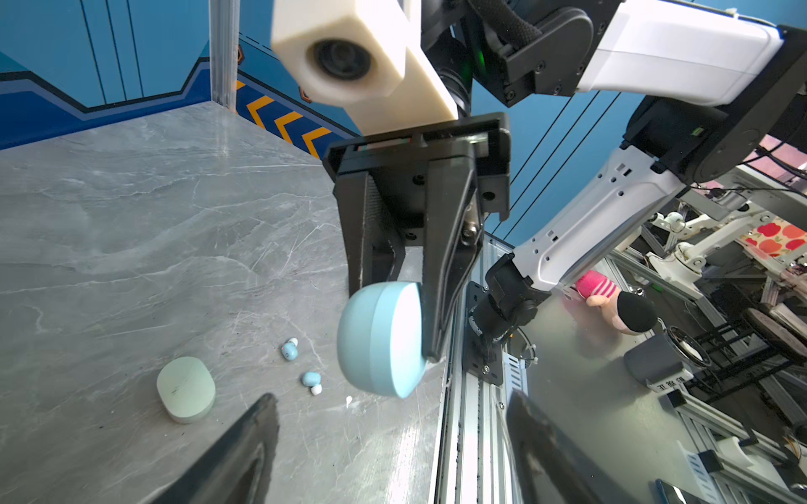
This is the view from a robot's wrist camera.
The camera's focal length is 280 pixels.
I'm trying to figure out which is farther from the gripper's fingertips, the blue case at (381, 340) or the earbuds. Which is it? The earbuds
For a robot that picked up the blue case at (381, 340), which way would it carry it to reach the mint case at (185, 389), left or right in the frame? Left
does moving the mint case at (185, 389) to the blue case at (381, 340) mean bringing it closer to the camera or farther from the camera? Closer
